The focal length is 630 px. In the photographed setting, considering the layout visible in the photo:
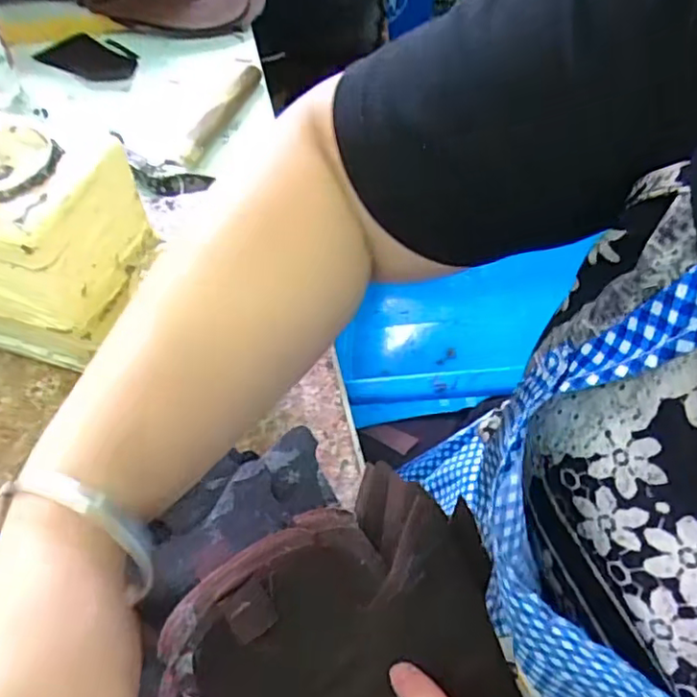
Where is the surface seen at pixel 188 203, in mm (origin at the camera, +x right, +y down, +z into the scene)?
(-137, -124, 528)

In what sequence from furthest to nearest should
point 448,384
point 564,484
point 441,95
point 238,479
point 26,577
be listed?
point 448,384
point 238,479
point 441,95
point 564,484
point 26,577

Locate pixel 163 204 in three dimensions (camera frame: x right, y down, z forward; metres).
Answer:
(-0.157, -0.121, 0.522)

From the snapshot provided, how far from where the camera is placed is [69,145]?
66.6 centimetres

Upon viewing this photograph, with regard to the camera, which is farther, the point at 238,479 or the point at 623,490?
the point at 238,479

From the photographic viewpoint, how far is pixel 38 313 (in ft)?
1.237

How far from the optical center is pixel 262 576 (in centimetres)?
29.2

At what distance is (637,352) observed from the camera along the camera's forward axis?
0.207 metres

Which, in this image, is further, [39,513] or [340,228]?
[340,228]

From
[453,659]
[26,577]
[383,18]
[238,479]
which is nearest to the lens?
[26,577]

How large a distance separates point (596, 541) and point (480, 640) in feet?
0.382

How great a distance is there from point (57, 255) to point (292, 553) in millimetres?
208

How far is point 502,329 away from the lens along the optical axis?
0.762 metres

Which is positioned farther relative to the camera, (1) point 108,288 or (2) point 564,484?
(1) point 108,288

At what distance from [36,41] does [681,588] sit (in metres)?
0.888

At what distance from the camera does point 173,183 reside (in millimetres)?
563

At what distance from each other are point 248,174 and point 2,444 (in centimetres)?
39.3

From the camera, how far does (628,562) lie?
207 millimetres

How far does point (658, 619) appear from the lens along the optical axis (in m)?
0.197

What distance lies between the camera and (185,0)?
0.747m

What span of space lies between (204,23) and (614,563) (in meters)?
0.765

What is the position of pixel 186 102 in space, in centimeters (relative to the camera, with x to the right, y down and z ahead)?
(-18.7, -28.4, 71.6)

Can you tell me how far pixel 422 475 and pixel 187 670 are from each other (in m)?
0.214
